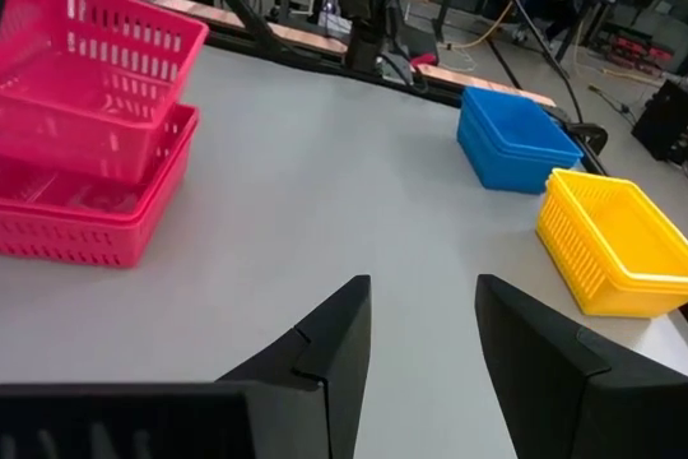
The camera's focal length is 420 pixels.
Left/right offset of the yellow basket near x=656, y=259 with respect to the end effector?
A: right: 25.3cm B: left: 25.3cm
A: right: 25.3cm
What's nearer the fingertips, the blue basket near x=515, y=171 or the red basket near x=70, y=217?
A: the red basket B: the blue basket
A: the red basket
how far forward along the gripper's axis is the yellow basket near x=656, y=259 relative to the finger tips
A: 14.7cm B: 28.4cm
B: 28.4cm
